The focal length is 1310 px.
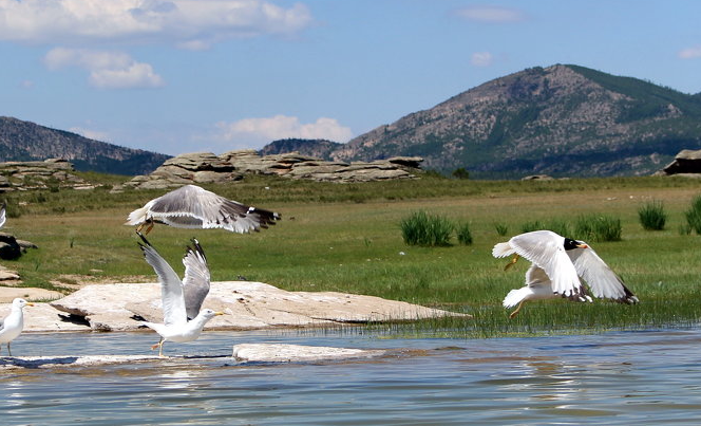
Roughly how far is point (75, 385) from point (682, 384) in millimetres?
6290

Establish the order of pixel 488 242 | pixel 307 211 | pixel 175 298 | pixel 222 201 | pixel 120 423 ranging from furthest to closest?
1. pixel 307 211
2. pixel 488 242
3. pixel 222 201
4. pixel 175 298
5. pixel 120 423

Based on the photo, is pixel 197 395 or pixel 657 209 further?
pixel 657 209

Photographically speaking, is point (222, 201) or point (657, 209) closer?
point (222, 201)

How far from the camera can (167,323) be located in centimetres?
1598

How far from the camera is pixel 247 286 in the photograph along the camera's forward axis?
22470 mm

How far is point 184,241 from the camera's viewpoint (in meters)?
39.3

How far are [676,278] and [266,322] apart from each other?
956cm

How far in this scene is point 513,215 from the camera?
48.5m

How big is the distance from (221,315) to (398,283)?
282 inches

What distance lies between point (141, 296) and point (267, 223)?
549 cm

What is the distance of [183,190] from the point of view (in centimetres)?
1877

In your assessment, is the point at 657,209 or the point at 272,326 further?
the point at 657,209

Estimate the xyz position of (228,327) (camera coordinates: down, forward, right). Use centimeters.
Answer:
(184, 2114, -197)

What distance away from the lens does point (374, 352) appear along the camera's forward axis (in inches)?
648

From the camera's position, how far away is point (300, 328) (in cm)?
2135

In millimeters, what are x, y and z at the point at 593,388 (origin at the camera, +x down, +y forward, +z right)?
(1704, 12777, 2365)

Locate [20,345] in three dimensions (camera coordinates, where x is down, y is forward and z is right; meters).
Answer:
(1.93, 19.20, -4.83)

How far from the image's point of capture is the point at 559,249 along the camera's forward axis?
17.2m

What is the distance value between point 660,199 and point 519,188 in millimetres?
19947

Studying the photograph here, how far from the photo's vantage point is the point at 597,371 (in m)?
14.3

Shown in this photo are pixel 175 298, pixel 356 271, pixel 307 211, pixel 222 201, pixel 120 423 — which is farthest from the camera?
pixel 307 211

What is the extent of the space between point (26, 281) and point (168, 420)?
731 inches
